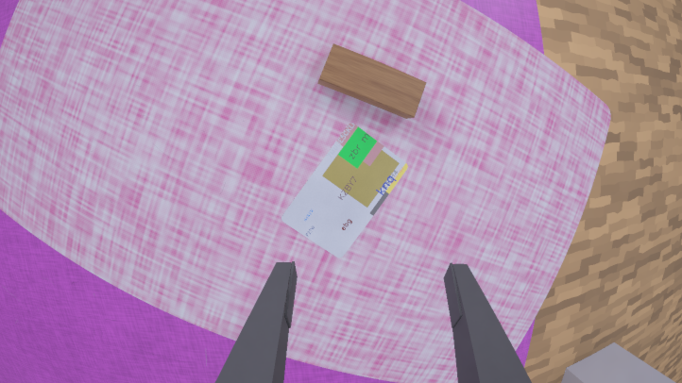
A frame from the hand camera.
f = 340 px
left/right distance from the fingertips to the card

12 millimetres left

Robot, how far forward along the gripper's axis is point <514, 75> from your fingertips?

174 millimetres

How far must the fingertips go to be at the block?

133 millimetres

Am I, at my fingertips, closer than 300 millimetres to point <283, 160>?

yes

How much does the wrist need to advance for the fingertips to be even with the card?

104 millimetres

quick check: point <514, 75> left or right of the tool tip

right

